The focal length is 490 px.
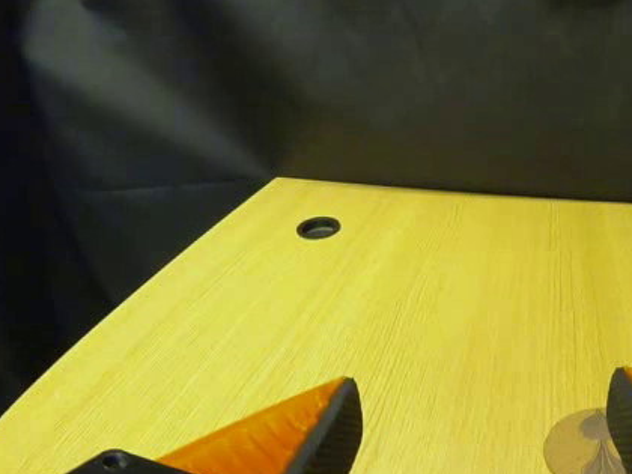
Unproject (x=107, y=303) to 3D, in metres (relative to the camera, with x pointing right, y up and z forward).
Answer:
(-0.422, -0.154, 0.887)

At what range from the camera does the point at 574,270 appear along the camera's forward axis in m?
0.432

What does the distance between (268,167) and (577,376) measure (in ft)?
1.751

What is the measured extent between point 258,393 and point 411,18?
1.557 feet

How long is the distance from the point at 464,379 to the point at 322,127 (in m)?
0.428

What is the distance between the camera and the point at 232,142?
689 millimetres

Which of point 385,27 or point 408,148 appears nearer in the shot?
point 385,27

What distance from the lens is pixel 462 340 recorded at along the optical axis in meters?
0.376

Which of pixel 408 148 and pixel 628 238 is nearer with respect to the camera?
pixel 628 238

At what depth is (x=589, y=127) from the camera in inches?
19.71

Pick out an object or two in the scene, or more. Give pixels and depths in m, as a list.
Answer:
- coaster (586, 452): 0.249 m

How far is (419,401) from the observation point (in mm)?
329

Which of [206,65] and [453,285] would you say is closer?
[453,285]

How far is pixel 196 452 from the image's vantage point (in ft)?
0.363

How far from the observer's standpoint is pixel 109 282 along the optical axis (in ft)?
2.795

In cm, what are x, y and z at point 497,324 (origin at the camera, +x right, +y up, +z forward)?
(15.0, -8.8, 38.6)

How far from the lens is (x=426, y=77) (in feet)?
1.784

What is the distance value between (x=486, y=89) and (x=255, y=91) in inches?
12.29
